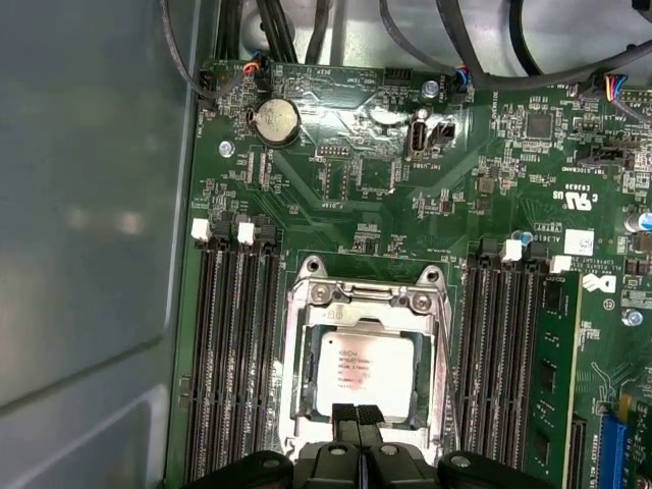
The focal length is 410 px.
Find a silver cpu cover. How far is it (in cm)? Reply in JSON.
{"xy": [363, 345], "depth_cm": 18.1}
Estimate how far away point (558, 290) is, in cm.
16.6
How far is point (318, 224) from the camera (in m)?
0.191
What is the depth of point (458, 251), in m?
0.188
